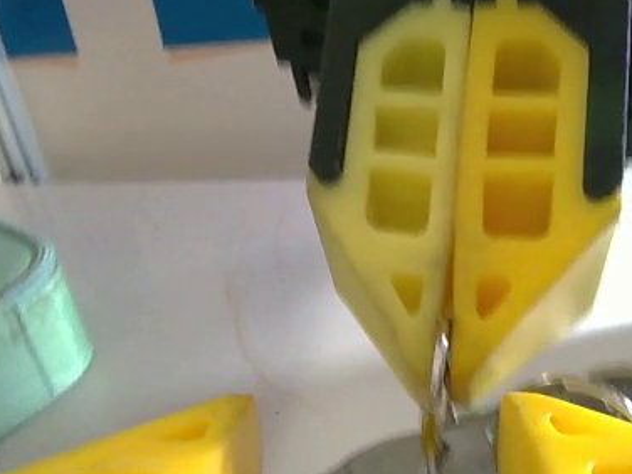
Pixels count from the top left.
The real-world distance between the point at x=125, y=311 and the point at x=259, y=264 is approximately 11.1 cm.
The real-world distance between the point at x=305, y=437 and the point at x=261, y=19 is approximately 47.0 cm.
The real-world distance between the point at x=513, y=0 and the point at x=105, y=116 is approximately 78.2 cm.
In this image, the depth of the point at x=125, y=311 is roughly 53.6 cm.
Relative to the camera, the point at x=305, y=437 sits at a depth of 39.5 cm.
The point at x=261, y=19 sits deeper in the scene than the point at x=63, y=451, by 28.6 cm.
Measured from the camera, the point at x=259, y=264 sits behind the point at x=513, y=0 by 45.8 cm.
